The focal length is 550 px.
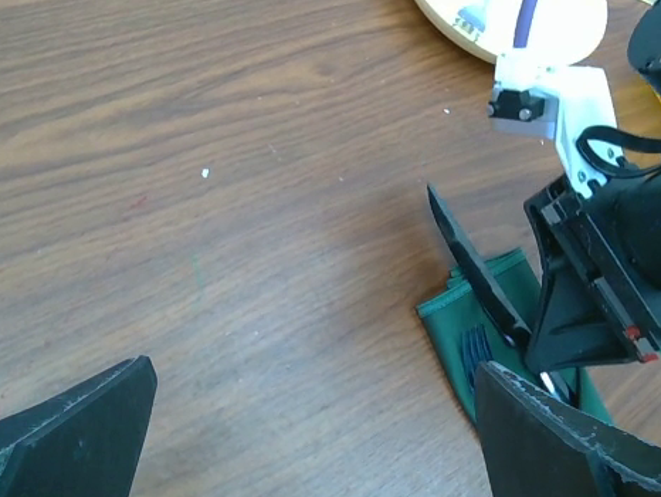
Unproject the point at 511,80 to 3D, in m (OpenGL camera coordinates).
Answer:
(0.090, 0.084, -0.278)

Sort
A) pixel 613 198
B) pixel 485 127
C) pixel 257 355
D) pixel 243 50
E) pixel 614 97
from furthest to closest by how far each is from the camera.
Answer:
pixel 614 97, pixel 485 127, pixel 243 50, pixel 257 355, pixel 613 198

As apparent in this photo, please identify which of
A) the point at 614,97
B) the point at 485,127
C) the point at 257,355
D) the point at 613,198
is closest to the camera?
the point at 613,198

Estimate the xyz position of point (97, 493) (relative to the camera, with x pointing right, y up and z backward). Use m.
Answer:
(-0.049, -0.051, -0.112)

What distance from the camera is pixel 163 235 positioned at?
32.2cm

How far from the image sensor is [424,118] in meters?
0.414

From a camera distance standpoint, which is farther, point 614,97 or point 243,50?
point 614,97

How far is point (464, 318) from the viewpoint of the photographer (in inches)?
13.64

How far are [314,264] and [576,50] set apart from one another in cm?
29.3

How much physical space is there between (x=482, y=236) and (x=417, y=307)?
0.082 meters

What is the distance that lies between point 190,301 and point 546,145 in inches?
11.99

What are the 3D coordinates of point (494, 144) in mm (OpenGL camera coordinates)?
(126, 80, -426)

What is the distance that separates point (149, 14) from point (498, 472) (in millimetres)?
361

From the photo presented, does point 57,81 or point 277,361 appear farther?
point 57,81

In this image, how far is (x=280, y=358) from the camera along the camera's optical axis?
31.6 centimetres

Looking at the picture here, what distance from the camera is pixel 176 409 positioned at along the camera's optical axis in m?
0.290

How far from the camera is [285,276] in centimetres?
33.6

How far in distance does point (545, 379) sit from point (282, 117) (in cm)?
24.2

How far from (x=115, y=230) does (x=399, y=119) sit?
21.1 centimetres

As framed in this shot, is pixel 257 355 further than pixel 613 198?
Yes

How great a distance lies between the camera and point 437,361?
13.58 inches

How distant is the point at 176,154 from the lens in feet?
1.128

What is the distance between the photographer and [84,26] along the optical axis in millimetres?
357
